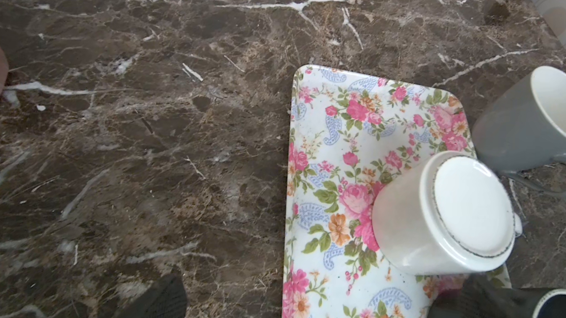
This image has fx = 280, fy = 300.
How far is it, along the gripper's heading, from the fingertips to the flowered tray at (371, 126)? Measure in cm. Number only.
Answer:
22.0
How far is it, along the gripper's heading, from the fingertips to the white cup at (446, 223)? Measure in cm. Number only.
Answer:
8.2
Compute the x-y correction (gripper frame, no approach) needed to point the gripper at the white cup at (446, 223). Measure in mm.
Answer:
right: 87 / down: 49
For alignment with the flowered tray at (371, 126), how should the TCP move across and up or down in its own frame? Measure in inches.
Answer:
right: 2.3 / down: 1.8
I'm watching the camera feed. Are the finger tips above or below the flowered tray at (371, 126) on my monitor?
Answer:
below
